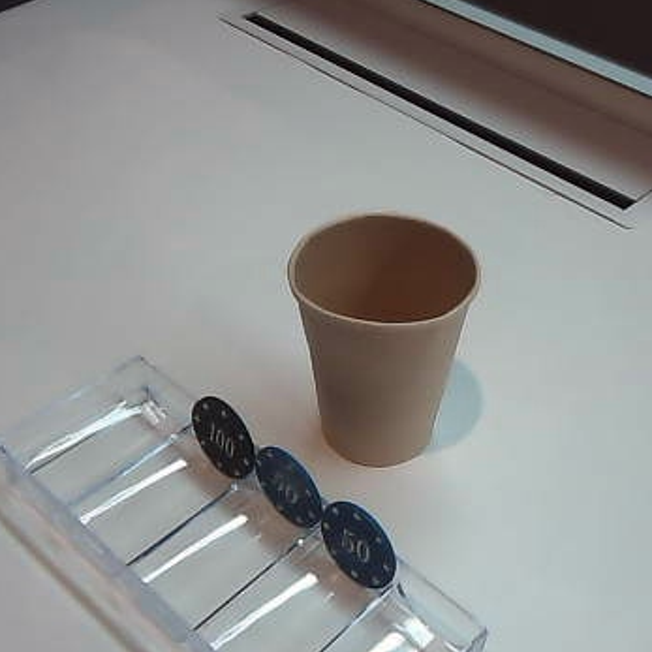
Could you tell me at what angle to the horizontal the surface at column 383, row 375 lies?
84 deg

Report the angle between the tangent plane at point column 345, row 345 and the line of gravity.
8 deg

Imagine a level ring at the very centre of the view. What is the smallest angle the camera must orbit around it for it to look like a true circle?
49 deg

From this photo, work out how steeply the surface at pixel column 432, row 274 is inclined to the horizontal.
61 deg

